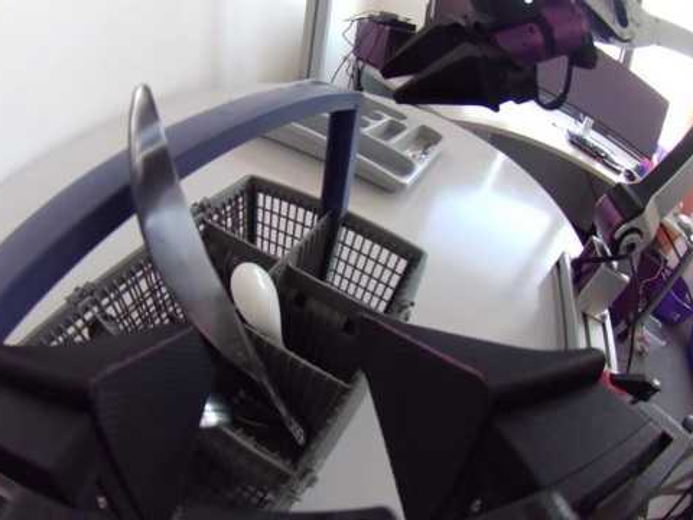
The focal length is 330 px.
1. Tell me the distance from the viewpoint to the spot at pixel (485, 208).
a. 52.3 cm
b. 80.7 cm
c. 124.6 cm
a
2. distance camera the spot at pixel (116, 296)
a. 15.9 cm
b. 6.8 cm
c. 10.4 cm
a
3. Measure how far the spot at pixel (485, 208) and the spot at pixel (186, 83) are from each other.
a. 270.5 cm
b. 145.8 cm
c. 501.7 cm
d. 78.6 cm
d
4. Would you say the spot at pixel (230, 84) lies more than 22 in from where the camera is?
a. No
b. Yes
b
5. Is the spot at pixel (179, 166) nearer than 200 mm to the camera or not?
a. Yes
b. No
a
